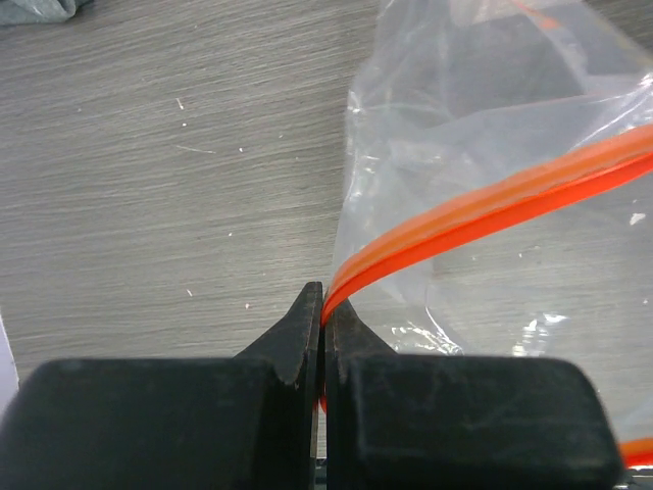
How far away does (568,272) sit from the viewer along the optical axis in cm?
30.3

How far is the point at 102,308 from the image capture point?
0.388 m

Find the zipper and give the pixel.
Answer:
(490, 208)

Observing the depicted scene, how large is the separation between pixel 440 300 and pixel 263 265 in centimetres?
15.1

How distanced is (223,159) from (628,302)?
338 mm

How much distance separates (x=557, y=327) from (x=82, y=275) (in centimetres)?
42.8

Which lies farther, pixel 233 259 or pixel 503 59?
pixel 233 259

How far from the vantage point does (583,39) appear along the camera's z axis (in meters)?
0.276

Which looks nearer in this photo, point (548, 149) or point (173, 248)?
point (548, 149)

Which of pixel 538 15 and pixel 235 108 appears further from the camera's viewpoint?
pixel 235 108

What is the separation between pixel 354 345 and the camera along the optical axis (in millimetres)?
88

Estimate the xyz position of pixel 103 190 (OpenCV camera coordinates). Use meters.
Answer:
(-0.207, -0.052, 0.367)

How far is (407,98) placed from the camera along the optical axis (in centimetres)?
30.6

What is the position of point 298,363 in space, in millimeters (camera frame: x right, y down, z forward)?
(-5, 22, 77)

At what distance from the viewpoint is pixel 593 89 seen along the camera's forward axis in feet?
0.913

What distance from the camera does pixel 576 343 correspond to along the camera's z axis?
0.310 m

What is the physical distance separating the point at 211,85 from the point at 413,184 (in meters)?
0.186

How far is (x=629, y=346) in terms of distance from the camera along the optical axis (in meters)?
0.303
